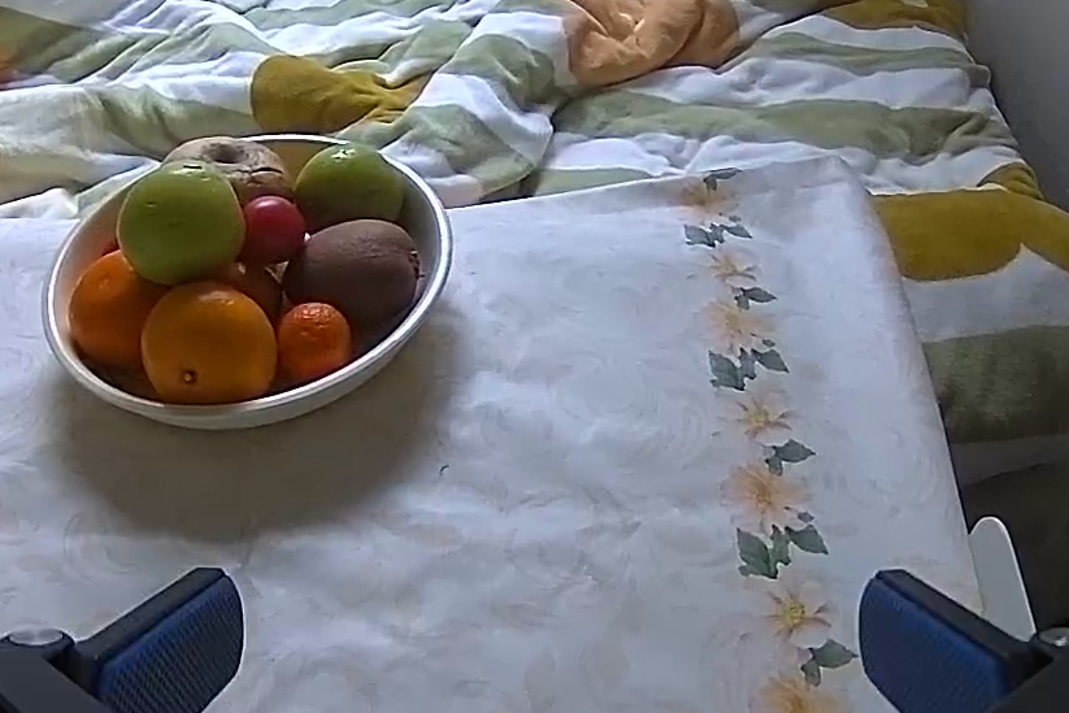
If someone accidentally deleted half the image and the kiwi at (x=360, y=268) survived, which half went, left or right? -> right
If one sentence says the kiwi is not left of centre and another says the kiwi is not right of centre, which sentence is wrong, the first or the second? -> the first
